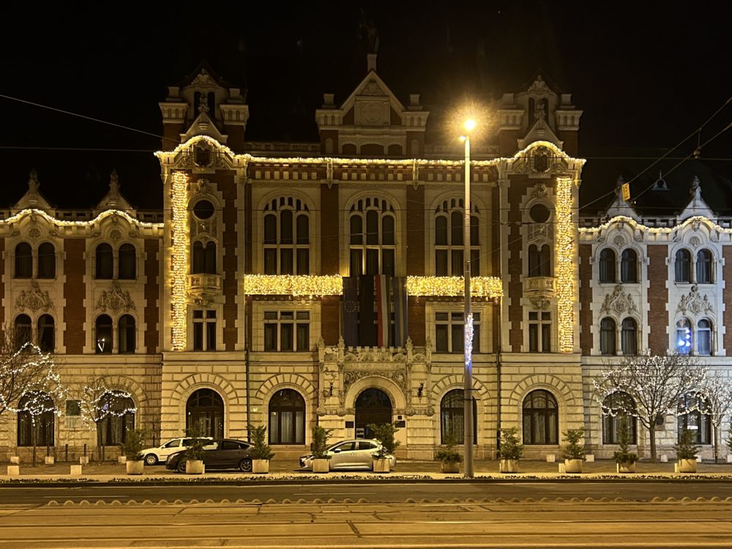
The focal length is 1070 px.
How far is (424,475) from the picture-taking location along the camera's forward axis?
4131 centimetres

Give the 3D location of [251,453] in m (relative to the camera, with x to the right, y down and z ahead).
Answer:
(-4.86, 7.59, 45.34)

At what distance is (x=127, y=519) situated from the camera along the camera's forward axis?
24391 millimetres

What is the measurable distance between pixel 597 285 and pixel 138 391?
2426cm

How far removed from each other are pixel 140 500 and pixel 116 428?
24429 mm

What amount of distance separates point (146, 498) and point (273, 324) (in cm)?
2342

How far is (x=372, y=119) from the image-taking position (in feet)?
178

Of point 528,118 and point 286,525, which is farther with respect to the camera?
point 528,118

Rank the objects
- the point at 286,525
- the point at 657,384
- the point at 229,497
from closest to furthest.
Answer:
the point at 286,525 < the point at 229,497 < the point at 657,384

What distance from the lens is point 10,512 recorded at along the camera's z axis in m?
26.5

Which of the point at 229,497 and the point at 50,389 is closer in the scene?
the point at 229,497

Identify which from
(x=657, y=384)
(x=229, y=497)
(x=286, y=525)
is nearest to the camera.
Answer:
(x=286, y=525)

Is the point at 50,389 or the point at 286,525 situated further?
the point at 50,389

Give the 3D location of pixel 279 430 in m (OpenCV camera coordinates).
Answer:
(-4.32, 7.74, 53.19)

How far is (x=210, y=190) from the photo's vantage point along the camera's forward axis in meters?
53.2

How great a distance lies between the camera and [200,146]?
2089 inches

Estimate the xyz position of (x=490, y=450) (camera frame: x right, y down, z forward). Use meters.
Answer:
(6.25, 8.82, 53.53)

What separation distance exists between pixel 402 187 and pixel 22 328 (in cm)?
2034

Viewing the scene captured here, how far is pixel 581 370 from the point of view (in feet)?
180

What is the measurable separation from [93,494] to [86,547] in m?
13.3

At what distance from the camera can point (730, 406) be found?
180ft

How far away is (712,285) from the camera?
56250 millimetres

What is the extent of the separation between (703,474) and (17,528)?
29732 mm
